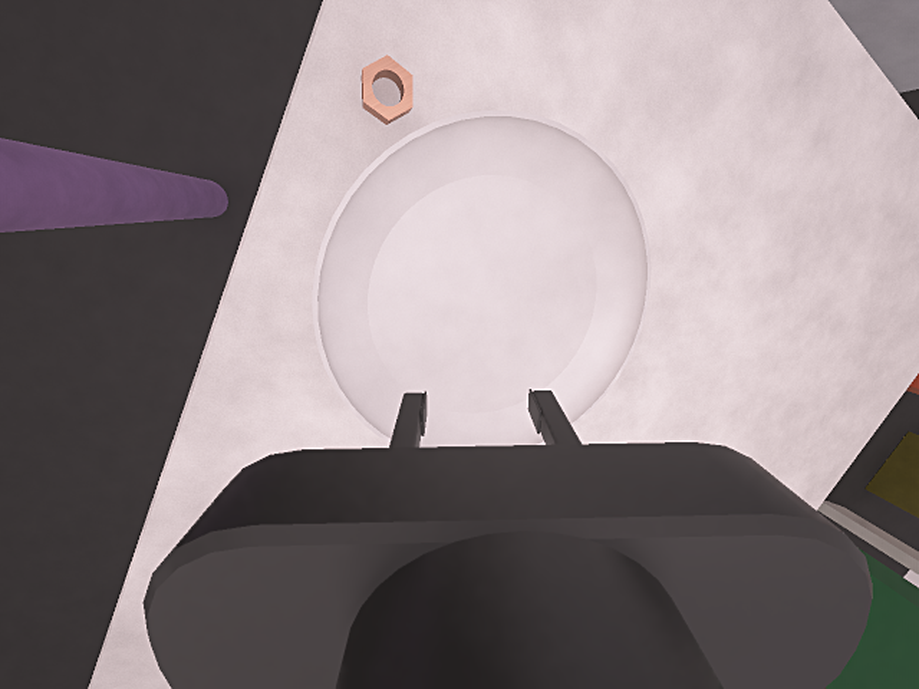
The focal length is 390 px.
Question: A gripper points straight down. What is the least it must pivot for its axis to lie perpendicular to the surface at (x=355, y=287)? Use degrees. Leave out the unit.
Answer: 21

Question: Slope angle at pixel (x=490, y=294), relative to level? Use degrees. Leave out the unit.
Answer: 0

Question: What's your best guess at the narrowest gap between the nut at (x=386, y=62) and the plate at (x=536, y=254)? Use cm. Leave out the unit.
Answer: 1.4

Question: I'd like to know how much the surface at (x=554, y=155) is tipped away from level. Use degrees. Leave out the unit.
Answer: 28

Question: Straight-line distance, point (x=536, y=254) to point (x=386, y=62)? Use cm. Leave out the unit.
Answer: 13.8

